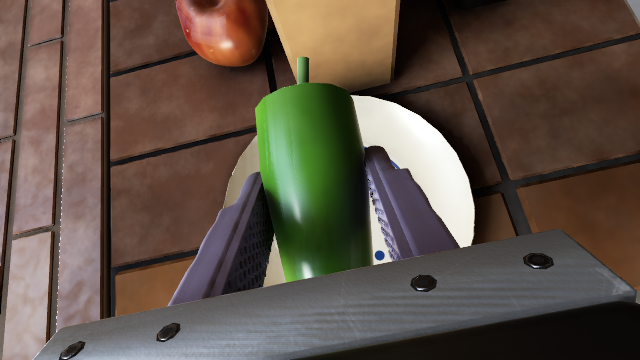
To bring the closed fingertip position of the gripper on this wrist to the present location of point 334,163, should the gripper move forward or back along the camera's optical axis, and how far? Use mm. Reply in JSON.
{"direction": "back", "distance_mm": 36}

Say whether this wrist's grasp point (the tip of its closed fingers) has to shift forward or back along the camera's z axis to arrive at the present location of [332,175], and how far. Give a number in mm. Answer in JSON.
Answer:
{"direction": "back", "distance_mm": 37}

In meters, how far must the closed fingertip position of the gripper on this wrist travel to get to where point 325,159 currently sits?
0.04

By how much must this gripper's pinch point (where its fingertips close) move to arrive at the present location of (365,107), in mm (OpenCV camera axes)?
(45, -71, 162)

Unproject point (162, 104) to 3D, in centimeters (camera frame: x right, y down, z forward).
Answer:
(-17.8, -8.5, 40.4)

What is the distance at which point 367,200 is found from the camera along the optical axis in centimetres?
16.3

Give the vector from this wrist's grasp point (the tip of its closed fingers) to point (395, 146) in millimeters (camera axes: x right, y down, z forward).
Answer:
(73, -32, 157)

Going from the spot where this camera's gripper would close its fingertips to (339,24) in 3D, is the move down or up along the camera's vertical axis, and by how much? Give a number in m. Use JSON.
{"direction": "up", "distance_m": 0.117}

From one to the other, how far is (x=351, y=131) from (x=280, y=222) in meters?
0.05

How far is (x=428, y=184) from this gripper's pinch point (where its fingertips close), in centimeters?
17.3

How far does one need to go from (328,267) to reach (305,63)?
10.2cm

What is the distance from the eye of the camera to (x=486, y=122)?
0.35 m

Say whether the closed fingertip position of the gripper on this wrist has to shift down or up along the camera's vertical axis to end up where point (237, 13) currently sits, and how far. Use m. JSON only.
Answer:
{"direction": "up", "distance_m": 0.156}

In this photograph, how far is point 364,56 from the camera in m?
0.31

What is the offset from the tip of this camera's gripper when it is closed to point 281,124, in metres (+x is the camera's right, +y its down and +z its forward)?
(-0.016, -0.024, -0.031)

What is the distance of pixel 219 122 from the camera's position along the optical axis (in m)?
0.39

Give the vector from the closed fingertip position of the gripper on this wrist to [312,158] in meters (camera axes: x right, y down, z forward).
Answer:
(-0.003, -0.009, -0.037)

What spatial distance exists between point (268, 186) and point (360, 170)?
0.04 meters

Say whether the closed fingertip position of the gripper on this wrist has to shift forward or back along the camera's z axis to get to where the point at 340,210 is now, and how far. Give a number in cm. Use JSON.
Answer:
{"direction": "back", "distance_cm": 3.9}

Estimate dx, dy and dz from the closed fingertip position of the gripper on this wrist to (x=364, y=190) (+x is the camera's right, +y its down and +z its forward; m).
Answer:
(0.020, 0.004, -0.026)
